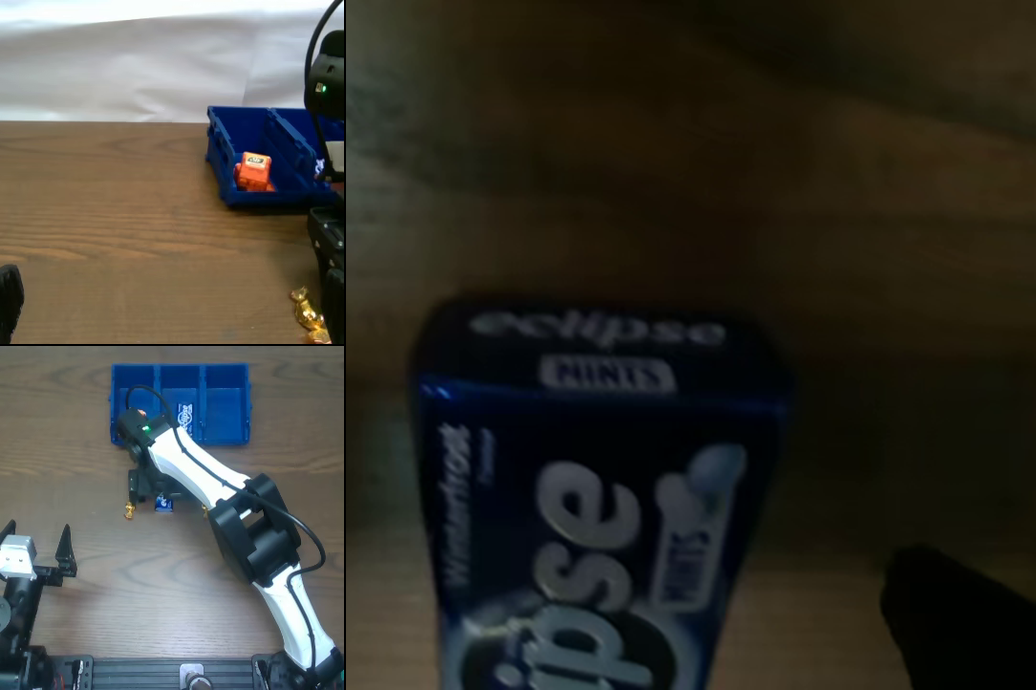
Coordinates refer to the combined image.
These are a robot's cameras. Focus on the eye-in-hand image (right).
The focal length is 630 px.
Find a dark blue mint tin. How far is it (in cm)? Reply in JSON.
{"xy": [602, 518], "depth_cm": 6.7}
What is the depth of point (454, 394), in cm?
6.1
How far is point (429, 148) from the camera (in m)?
0.072
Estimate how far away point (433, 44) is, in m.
0.067
